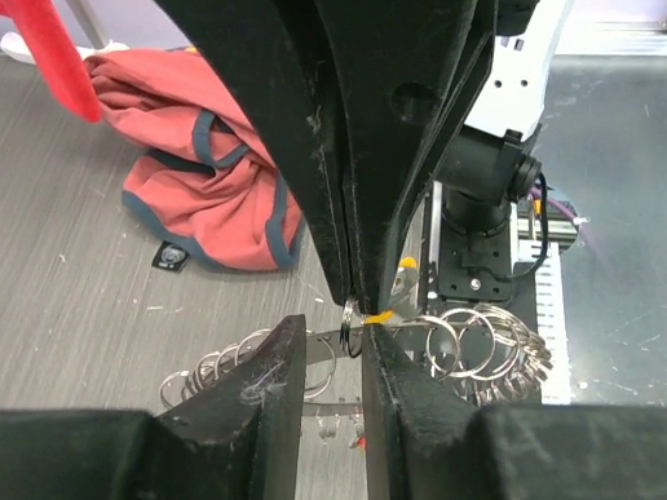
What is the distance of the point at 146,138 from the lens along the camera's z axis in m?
0.538

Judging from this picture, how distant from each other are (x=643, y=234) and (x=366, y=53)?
52.4 cm

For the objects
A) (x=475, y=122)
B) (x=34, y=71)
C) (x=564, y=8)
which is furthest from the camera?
(x=34, y=71)

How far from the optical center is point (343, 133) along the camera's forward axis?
0.326 feet

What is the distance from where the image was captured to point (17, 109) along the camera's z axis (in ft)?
2.291

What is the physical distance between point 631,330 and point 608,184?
166 mm

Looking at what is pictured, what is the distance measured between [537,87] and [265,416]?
0.350m

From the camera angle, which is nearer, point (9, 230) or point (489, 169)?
point (489, 169)

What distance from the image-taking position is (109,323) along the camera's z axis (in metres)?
0.515

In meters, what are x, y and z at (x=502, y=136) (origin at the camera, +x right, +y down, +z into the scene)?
(0.129, -0.087, 0.389)

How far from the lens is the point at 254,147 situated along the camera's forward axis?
1.785 feet

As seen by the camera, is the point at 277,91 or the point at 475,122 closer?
the point at 277,91

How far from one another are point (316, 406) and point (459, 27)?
408mm

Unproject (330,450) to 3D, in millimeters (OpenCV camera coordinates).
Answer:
(-3, 173, 430)

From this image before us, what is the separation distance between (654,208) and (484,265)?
19.4cm

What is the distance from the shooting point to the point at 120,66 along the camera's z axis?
0.552 m

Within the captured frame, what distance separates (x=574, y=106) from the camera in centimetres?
59.2

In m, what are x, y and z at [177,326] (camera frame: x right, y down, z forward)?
(-0.156, 0.077, 0.506)

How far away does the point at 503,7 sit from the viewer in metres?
0.108

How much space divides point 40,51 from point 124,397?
0.324 metres

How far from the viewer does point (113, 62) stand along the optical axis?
0.554 m

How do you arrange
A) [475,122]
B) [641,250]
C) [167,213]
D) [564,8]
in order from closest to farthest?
[564,8] → [475,122] → [641,250] → [167,213]

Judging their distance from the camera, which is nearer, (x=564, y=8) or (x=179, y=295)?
(x=564, y=8)
